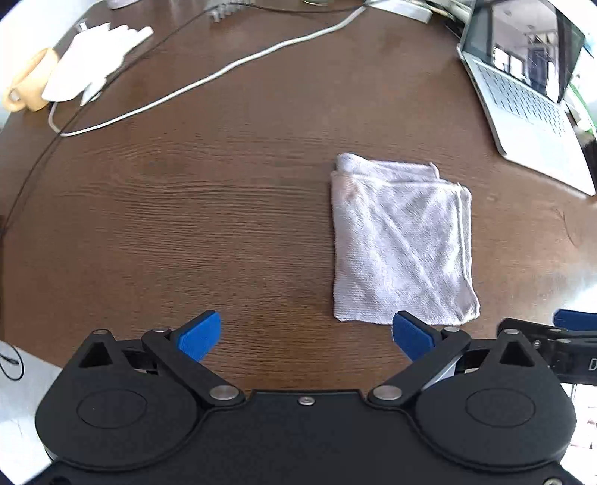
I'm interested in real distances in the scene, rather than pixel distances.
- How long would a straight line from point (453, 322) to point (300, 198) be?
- 20.0 cm
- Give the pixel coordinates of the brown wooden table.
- (209, 209)
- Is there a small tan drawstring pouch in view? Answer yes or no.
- no
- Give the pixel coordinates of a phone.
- This photo doesn't show any phone.
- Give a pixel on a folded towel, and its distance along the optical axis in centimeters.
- (401, 243), 27.2 cm
